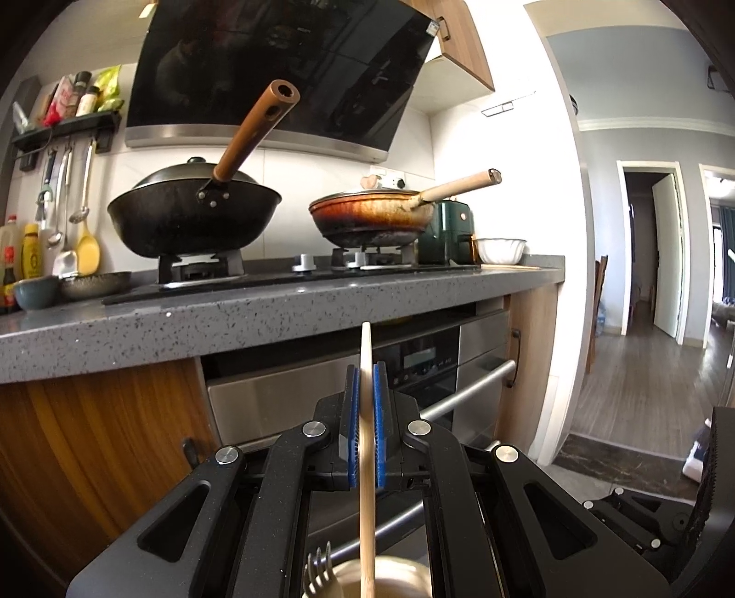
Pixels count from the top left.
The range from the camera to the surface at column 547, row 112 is 69.5 cm.
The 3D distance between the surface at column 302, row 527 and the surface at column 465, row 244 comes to 107.2 cm.
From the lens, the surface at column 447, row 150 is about 112.2 cm away.
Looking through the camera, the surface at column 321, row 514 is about 33.4 cm away.
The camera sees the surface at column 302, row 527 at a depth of 5.0 cm.
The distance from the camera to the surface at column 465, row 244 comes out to 101.1 cm.
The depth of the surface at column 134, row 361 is 17.0 cm.
